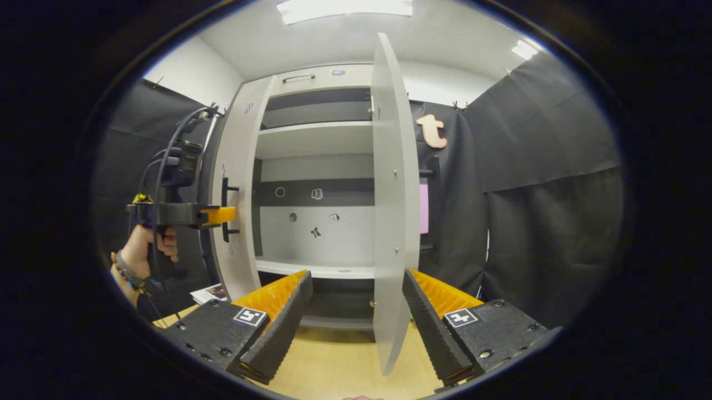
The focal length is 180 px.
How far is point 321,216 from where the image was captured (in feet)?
2.27

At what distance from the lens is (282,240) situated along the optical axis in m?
0.70

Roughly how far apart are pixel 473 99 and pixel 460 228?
3.647 ft

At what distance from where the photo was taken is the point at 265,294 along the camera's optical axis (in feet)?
0.31

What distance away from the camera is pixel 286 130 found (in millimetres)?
426

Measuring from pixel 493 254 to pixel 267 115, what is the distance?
55.79 inches

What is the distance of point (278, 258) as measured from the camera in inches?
26.54

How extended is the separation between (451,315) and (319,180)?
2.221ft

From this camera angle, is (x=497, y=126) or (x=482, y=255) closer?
(x=497, y=126)

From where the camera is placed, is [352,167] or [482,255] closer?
[352,167]

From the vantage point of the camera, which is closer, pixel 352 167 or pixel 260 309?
pixel 260 309

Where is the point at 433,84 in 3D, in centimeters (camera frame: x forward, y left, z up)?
(97.7, -58.6, 104.2)

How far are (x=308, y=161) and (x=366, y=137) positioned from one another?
0.957ft

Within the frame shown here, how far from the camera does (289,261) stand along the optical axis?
608mm

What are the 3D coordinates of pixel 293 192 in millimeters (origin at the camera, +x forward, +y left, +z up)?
(696, 261, 55)

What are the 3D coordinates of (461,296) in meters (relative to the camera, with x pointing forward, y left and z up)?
(0.084, -0.066, -0.067)

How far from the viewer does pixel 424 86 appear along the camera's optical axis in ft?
3.23

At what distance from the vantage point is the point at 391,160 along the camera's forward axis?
0.733 feet

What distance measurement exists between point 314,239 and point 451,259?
82.4cm

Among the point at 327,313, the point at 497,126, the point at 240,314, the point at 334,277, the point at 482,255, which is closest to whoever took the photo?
the point at 240,314

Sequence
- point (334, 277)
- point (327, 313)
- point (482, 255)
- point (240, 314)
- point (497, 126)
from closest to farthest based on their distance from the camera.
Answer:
point (240, 314) → point (334, 277) → point (327, 313) → point (497, 126) → point (482, 255)

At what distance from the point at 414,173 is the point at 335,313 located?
0.64 metres

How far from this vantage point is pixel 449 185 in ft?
3.07
